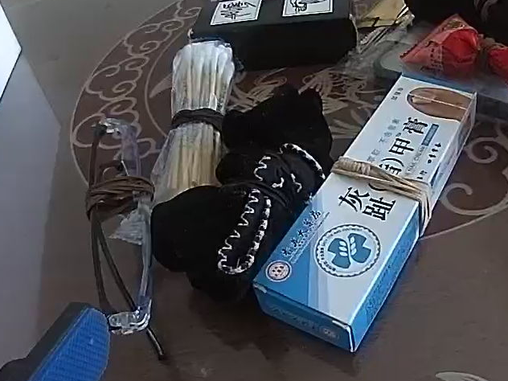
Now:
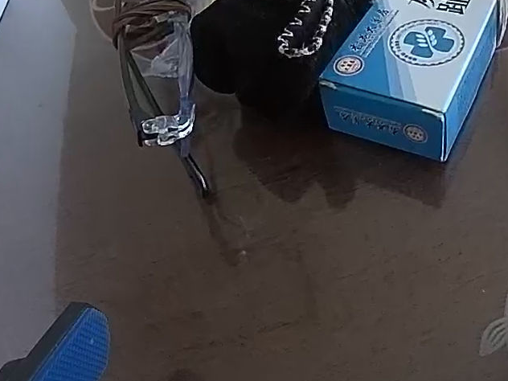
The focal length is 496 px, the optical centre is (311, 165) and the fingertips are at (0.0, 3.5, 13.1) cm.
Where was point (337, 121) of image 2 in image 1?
[269, 311]
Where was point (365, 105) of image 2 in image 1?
[289, 307]
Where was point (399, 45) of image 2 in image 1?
[323, 253]
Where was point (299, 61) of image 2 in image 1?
[233, 276]
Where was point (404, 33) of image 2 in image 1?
[330, 239]
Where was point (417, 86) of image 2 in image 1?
[331, 298]
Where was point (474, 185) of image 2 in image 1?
[380, 370]
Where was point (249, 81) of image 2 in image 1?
[197, 274]
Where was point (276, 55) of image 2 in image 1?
[216, 267]
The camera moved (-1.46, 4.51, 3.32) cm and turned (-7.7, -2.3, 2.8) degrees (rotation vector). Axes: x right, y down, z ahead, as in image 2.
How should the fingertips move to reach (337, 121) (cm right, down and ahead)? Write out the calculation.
Same point in image 1: (269, 311)
Lens distortion: small
Corrected for the turn = (269, 311) rotated by (7.7, 2.3, -2.8) degrees = (295, 242)
Shift in y = 242 - 121 = 121 px
Pixels from centre = 242 - 165 = 77 px
Depth = (focal length * move down - pixels from centre * move ahead) / shift = (496 * 4.51 - 77 * 3.32) / 121 = (2236.96 - 255.64) / 121 = 1981.32 / 121 = 16.4 cm
Right of the camera = (x - centre x) * depth / focal length = (337 - 311) * 16.4 / 496 = 0.9 cm
Down from the camera = (y - centre y) * depth / focal length = (121 - 165) * 16.4 / 496 = -1.5 cm
Offset = (right, down, depth) - fingertips = (0.9, -1.5, 16.4) - (0.0, 3.5, 13.1) = (0.9, -5.0, 3.3) cm
Between the fingers? no
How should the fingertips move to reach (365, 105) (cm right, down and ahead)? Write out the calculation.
Same point in image 1: (289, 307)
Lens distortion: small
Corrected for the turn = (289, 307) rotated by (7.7, 2.3, -2.8) degrees = (314, 237)
Shift in y = 237 - 105 = 132 px
Pixels from centre = 237 - 165 = 72 px
Depth = (focal length * move down - pixels from centre * move ahead) / shift = (496 * 4.51 - 72 * 3.32) / 132 = (2236.96 - 239.04) / 132 = 1997.92 / 132 = 15.1 cm
Right of the camera = (x - centre x) * depth / focal length = (365 - 311) * 15.1 / 496 = 1.6 cm
Down from the camera = (y - centre y) * depth / focal length = (105 - 165) * 15.1 / 496 = -1.8 cm
Offset = (right, down, depth) - fingertips = (1.6, -1.8, 15.1) - (0.0, 3.5, 13.1) = (1.6, -5.3, 2.0) cm
Between the fingers? no
